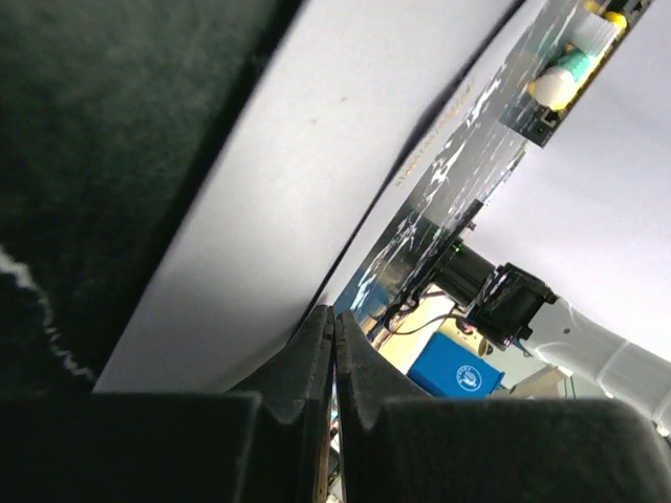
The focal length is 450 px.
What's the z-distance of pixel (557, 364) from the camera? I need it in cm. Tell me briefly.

Pixel (557, 364) sits 45.5 cm from the camera.

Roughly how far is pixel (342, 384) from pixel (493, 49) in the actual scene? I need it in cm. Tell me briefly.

Between pixel (342, 384) and pixel (493, 49), the distance is 8.9 cm.

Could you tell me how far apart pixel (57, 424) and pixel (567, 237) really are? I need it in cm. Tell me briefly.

Pixel (567, 237) lies at a distance from pixel (57, 424) of about 83.2 cm.

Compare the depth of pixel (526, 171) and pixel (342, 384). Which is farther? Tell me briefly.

Of the pair pixel (526, 171) and pixel (342, 384), the one farther out is pixel (526, 171).

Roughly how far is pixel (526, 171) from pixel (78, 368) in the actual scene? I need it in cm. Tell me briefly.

As the crow flies, pixel (526, 171) to pixel (78, 368) is 77.3 cm.

